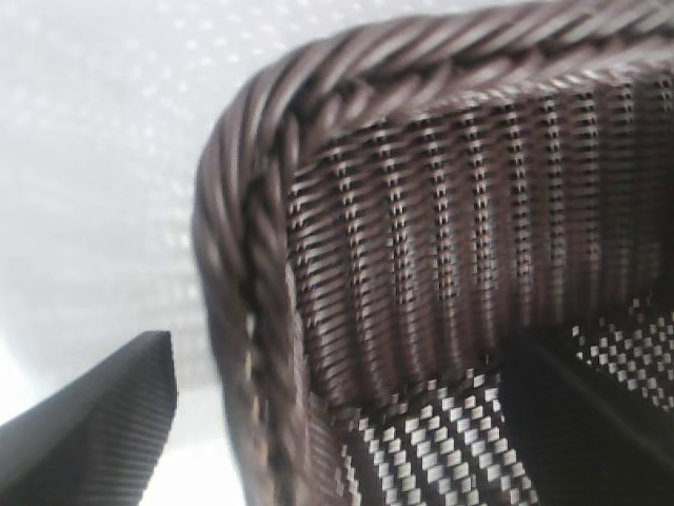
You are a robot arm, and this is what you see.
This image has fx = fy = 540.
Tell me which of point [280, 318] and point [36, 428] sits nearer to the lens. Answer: Comparing point [280, 318] with point [36, 428], the nearer to the camera is point [36, 428].
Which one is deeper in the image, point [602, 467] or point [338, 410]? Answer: Looking at point [338, 410] and point [602, 467], the one further back is point [338, 410].
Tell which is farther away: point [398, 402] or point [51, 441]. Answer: Between point [398, 402] and point [51, 441], the one lying at greater depth is point [398, 402].
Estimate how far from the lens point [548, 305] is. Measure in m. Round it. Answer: In this image, the depth of point [548, 305] is roughly 0.27 m.
